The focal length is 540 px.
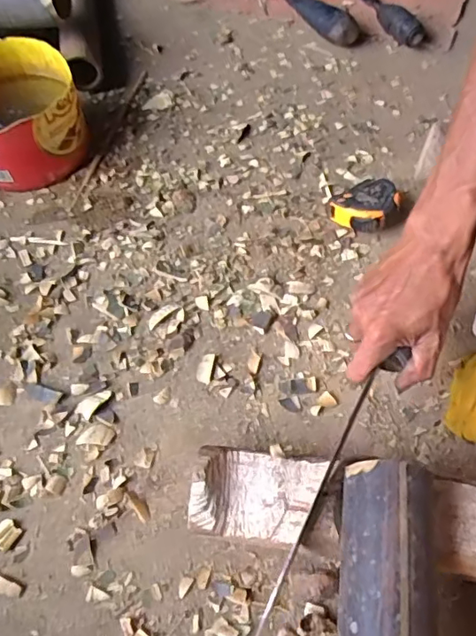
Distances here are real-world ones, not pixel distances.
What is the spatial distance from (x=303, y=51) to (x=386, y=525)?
64.0cm

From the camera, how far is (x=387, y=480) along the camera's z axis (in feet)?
1.17

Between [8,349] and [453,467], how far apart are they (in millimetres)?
420

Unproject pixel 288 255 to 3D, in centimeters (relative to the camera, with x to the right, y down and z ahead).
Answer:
(5.5, -6.7, 57.3)

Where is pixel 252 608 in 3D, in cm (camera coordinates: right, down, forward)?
(1.1, 21.6, 41.6)

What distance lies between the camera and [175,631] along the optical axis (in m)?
0.41

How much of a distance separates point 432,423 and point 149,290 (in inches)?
11.83

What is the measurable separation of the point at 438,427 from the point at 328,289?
0.551ft

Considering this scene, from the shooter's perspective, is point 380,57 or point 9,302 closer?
point 9,302

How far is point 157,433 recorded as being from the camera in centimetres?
48.6

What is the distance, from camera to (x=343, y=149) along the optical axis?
645mm

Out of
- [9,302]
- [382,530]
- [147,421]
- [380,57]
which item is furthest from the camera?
[380,57]

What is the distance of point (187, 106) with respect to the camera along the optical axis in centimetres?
69.6

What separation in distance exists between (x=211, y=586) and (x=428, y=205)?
0.33m

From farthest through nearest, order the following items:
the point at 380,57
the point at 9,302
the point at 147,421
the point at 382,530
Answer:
the point at 380,57 → the point at 9,302 → the point at 147,421 → the point at 382,530

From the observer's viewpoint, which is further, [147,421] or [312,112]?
[312,112]

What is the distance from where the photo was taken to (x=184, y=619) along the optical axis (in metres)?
0.42

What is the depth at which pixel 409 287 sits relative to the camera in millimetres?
385

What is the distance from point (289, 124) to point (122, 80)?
0.797 feet

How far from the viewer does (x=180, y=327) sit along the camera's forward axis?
1.752ft

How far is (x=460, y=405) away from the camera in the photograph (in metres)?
0.47

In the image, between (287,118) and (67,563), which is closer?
(67,563)

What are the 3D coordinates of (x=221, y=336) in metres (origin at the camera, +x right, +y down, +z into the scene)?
(-0.016, 0.017, 0.533)
